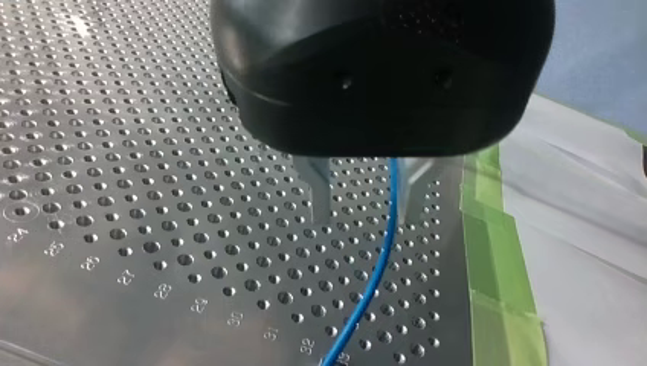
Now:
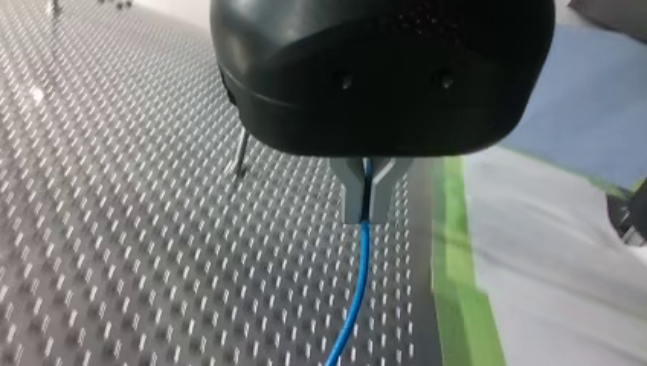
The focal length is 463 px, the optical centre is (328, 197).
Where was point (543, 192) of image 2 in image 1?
[578, 139]
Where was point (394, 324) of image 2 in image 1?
[423, 232]
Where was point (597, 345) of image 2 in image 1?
[617, 270]
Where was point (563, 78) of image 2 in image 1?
[608, 30]
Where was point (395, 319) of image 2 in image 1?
[424, 229]
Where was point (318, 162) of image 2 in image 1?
hidden
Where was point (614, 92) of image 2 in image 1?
out of view
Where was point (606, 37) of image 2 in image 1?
out of view
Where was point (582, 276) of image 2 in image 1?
[609, 214]
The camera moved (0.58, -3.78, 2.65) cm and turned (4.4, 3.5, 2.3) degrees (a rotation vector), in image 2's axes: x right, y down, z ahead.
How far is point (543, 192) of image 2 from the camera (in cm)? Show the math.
Match in image 1: (578, 139)
Lens distortion: small
With the camera's turn undone = (578, 139) rotated by (-4.4, -3.5, -2.3) degrees = (539, 167)
Parallax in y = 167 - 192 = -25 px
Pixels from centre = 167 - 197 = -30 px
Depth = (focal length × move down - pixels from centre × move ahead) / parallax = (463 × (-3.78) - (-30) × 2.65) / (-25) = (-1750.14 - (-79.5)) / (-25) = -1670.64 / (-25) = 66.8 cm
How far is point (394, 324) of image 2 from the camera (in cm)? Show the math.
Match in image 1: (423, 232)
Lens distortion: small
With the camera's turn undone = (423, 232) rotated by (-4.4, -3.5, -2.3) degrees = (397, 264)
Parallax in y = 264 - 324 = -60 px
Pixels from centre = 264 - 197 = 67 px
Depth = (focal length × move down - pixels from centre × move ahead) / parallax = (463 × (-3.78) - 67 × 2.65) / (-60) = (-1750.14 - 177.55) / (-60) = -1927.69 / (-60) = 32.1 cm
